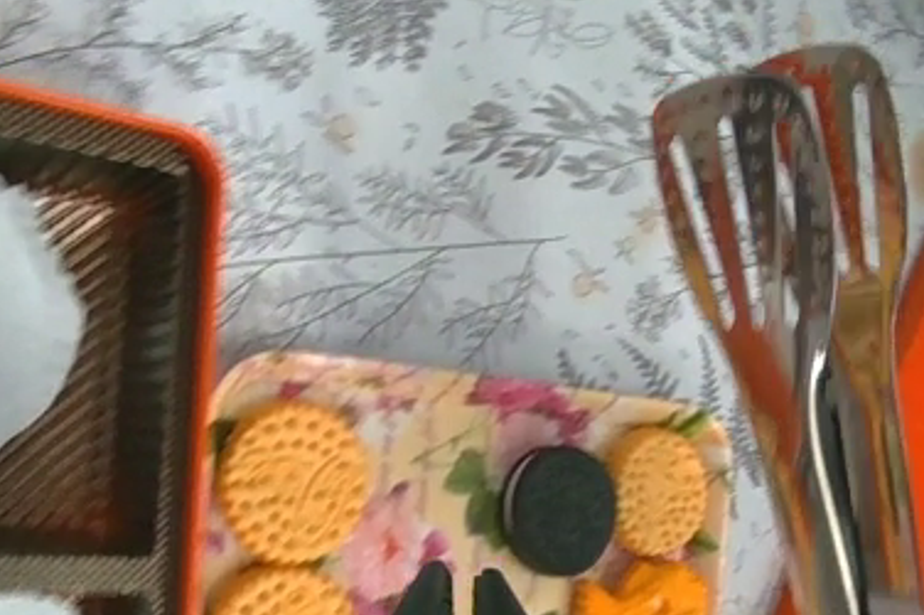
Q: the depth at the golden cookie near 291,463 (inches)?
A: 12.2 in
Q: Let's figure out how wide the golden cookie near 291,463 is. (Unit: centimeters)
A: 4.5 cm
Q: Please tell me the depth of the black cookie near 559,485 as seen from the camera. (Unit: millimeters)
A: 367 mm
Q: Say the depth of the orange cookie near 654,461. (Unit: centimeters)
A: 39.4 cm
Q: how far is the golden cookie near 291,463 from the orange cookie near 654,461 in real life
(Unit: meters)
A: 0.146 m
